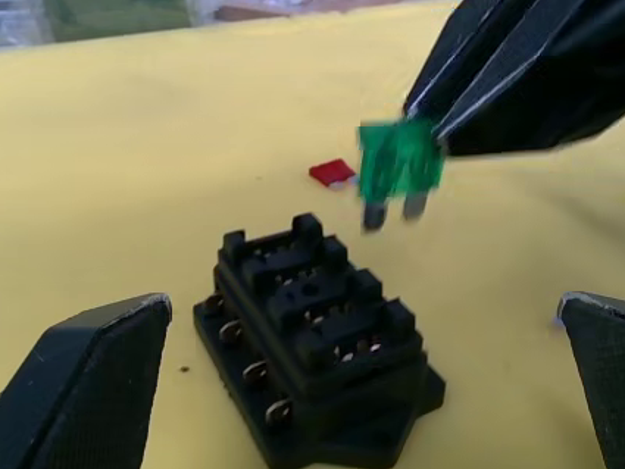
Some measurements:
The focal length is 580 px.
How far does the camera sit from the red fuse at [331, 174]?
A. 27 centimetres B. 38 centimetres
A. 27 centimetres
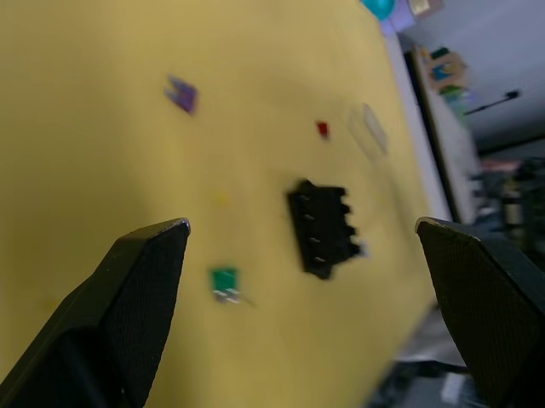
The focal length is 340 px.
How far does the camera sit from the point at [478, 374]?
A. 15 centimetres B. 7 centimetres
B. 7 centimetres
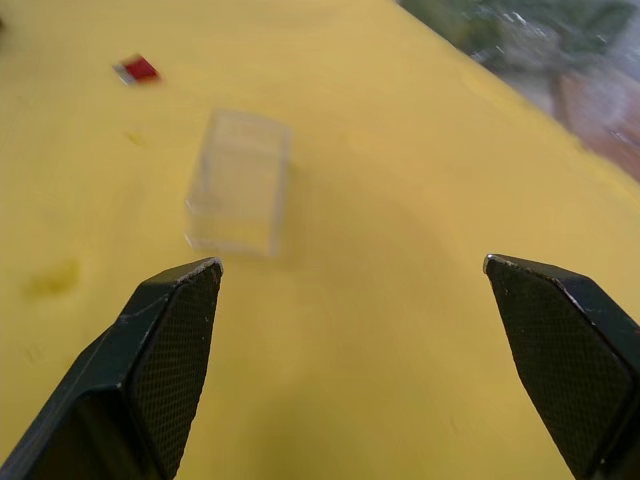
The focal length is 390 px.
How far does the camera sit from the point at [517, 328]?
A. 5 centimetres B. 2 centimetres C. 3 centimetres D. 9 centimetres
D. 9 centimetres
